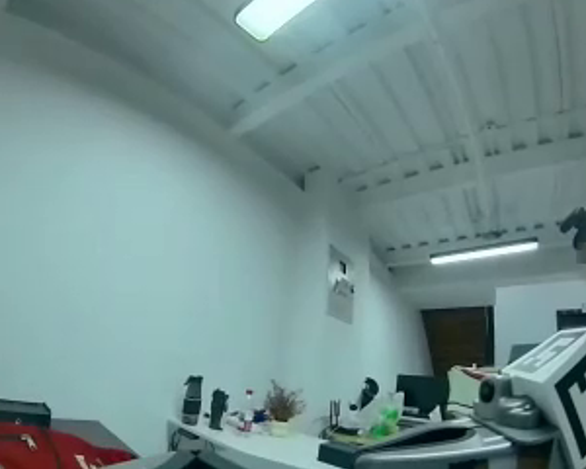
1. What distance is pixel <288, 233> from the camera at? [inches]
97.1 inches
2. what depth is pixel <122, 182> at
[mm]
1353 millimeters
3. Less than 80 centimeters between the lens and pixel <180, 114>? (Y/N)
N
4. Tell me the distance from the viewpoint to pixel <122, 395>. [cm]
103.0 centimeters
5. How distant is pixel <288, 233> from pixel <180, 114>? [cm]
119.7 centimeters
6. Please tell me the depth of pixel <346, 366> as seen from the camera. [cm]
241.4 centimeters
